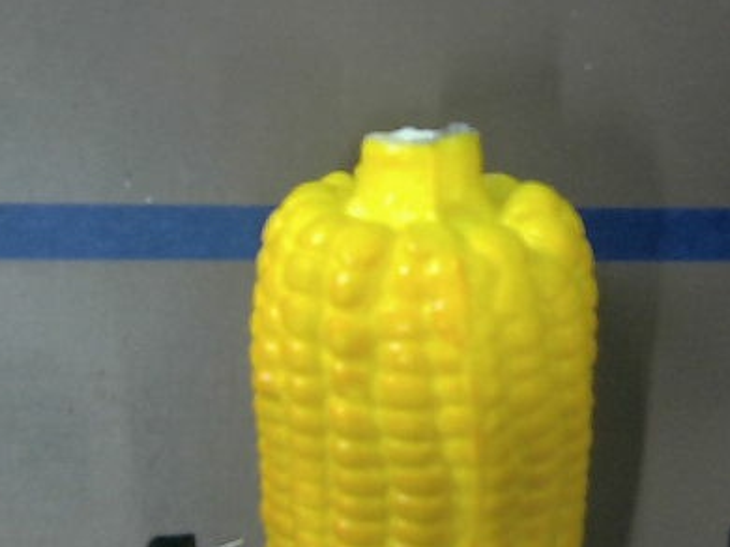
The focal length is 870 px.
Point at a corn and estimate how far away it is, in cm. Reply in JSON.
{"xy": [423, 304], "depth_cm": 10.9}
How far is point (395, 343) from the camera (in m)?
0.110
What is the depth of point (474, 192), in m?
0.119
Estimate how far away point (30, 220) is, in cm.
14.9
